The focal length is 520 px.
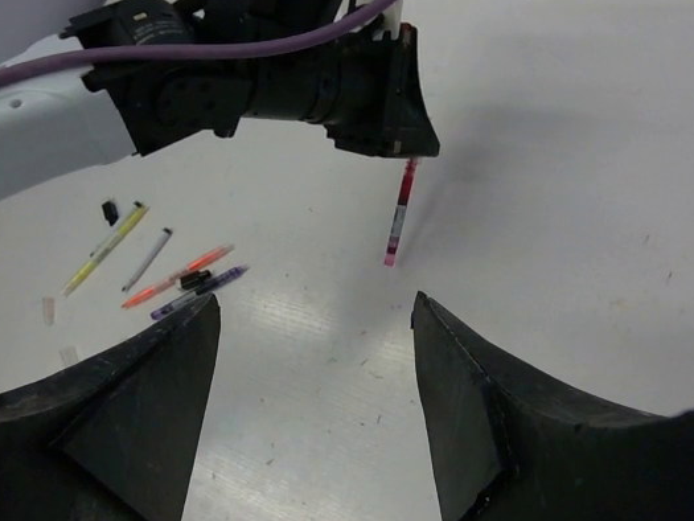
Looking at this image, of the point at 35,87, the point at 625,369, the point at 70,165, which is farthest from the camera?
the point at 625,369

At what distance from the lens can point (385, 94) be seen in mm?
381

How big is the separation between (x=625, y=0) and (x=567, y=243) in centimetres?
28.0

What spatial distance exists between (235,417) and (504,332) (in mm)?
265

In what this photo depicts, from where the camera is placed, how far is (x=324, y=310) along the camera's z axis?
1.689 feet

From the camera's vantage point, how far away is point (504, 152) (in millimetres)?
516

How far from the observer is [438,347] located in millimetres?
115

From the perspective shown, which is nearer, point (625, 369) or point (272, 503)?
point (625, 369)

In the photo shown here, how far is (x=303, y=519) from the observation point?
455 millimetres

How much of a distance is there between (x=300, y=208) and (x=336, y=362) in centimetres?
17.4

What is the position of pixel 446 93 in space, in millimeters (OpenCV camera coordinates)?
(107, -182, 560)

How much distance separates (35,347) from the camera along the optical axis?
60.5 centimetres

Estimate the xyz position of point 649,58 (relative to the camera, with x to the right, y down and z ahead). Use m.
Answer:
(0.297, -0.198, 0.506)

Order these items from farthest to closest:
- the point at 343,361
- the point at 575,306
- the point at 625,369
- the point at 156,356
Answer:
the point at 343,361 → the point at 575,306 → the point at 625,369 → the point at 156,356

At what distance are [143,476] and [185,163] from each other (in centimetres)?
59.0

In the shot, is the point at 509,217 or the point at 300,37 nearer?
the point at 300,37

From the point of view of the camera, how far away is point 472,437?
0.088m

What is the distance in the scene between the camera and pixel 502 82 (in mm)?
544

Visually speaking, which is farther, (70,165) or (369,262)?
(369,262)

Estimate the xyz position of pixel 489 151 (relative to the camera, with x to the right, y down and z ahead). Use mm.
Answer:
(143, -110, 521)

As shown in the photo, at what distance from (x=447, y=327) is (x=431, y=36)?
1.813ft

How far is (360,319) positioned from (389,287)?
4.1cm

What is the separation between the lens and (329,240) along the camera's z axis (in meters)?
0.539
